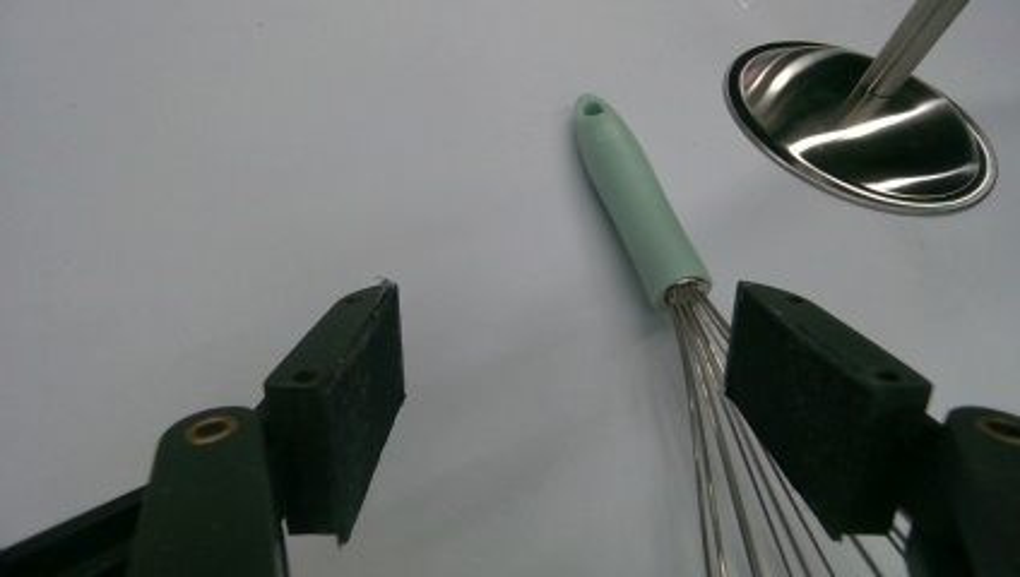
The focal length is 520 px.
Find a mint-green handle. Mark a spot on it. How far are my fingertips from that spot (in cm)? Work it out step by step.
Where the fingertips would meet: pixel (557, 318), depth ≈ 11.2 cm
Mint-green handle: pixel (636, 205), depth ≈ 20.1 cm
Forward = object depth − fingertip depth = 20.1 − 11.2 = 8.9 cm
Right of the fingertips ≈ 3.9 cm
Down from the fingertips ≈ -3.8 cm
Total distance = √(forward² + right² + down²) = √(8.9² + 3.9² + (-3.8)²) = 10.4 cm
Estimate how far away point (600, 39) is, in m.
0.31
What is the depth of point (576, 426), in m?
0.17
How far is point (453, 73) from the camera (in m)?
0.28
